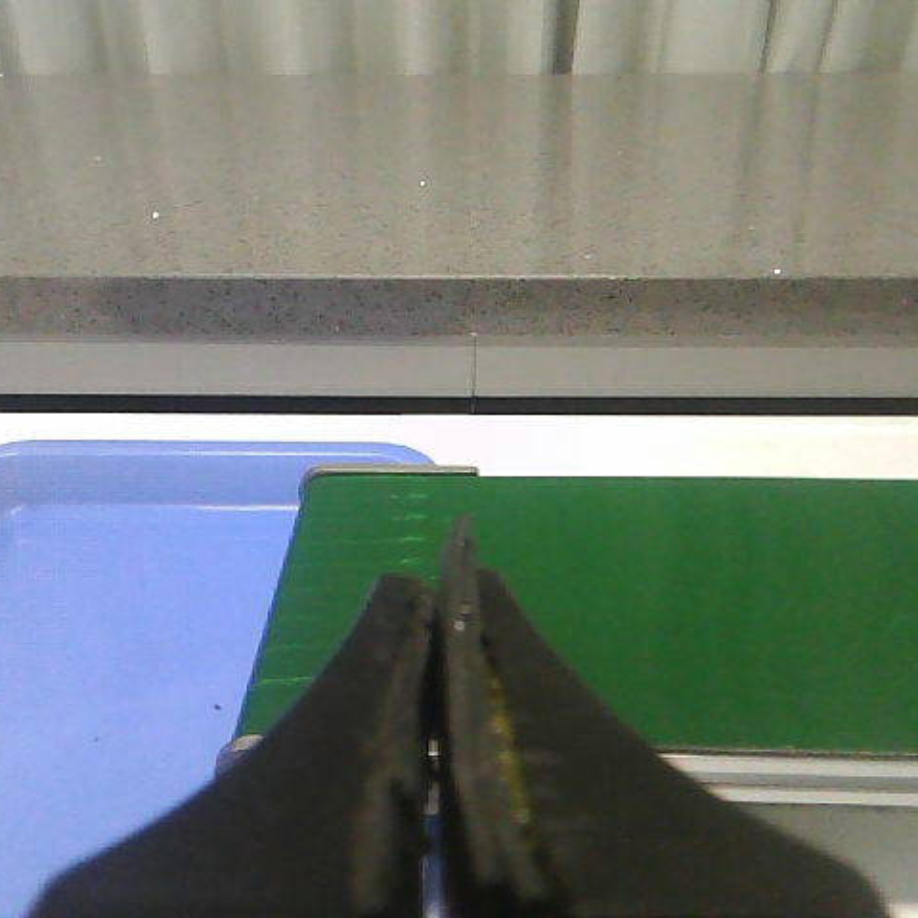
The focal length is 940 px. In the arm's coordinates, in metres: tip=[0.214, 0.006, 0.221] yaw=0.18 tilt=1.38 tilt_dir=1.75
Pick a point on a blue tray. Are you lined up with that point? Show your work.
Blue tray: pixel (41, 649)
Going straight down, the gripper lands: below the image
Offset right in the image ≈ -0.168 m
Offset up in the image ≈ 0.223 m
Image right, in the arm's axes = (cos(yaw), sin(yaw)) = (cos(0.18), sin(0.18)) = (0.984, 0.179)
Image up, in the arm's axes = (-sin(yaw), cos(yaw)) = (-0.179, 0.984)
Move = offset right × image right + offset up × image up = -0.168 × (0.984, 0.179) + 0.223 × (-0.179, 0.984) = (-0.205, 0.189) m
New position = tip + move = (0.214, 0.006) + (-0.205, 0.189) = (0.009, 0.195) m
Distance to move = √((-0.205)² + 0.189²) = 0.279 m
Lined up (within 0.02 m)? 0.279 ≥ 0.02, so no
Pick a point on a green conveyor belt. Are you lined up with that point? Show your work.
Green conveyor belt: pixel (743, 612)
Going straight down, the gripper lands: below the image
Offset right in the image ≈ 0.116 m
Offset up in the image ≈ 0.172 m
Image right, in the arm's axes = (cos(yaw), sin(yaw)) = (cos(0.18), sin(0.18)) = (0.984, 0.179)
Image up, in the arm's axes = (-sin(yaw), cos(yaw)) = (-0.179, 0.984)
Move = offset right × image right + offset up × image up = 0.116 × (0.984, 0.179) + 0.172 × (-0.179, 0.984) = (0.083, 0.190) m
New position = tip + move = (0.214, 0.006) + (0.083, 0.190) = (0.297, 0.196) m
Distance to move = √(0.083² + 0.190²) = 0.207 m
Lined up (within 0.02 m)? 0.207 ≥ 0.02, so no
